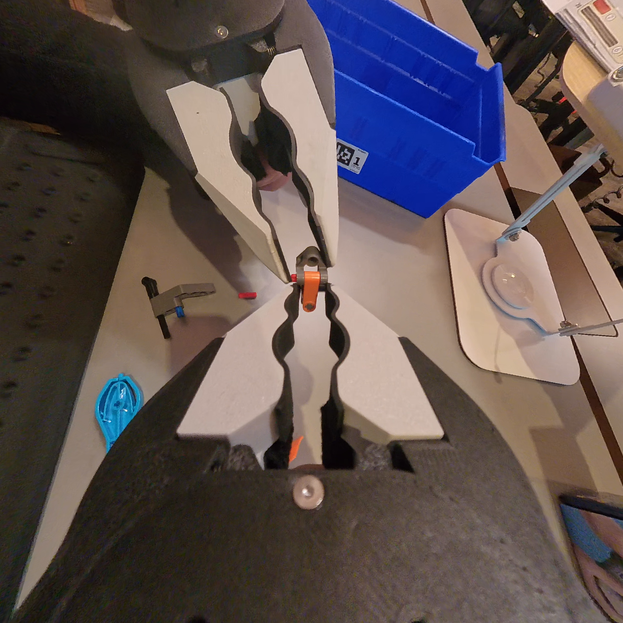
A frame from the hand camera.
In camera coordinates, the orange link at [310, 290] has a depth of 0.138 m.
The camera sees the spot at [281, 201] at a depth of 0.296 m.
The distance between the lens and the grey clevis at [309, 261] is 0.139 m.
Along the camera's viewing axis, the spot at [617, 227] is 1.904 m out.
The orange link at [310, 290] and the grey clevis at [309, 261] sit about 0.016 m from each other.
Of the pair the spot at [295, 310] and the spot at [204, 293], the one farther out is the spot at [204, 293].
Relative to the camera, the spot at [204, 336] sits at a depth of 0.219 m.
The spot at [618, 106] has a depth from the camera of 0.195 m.
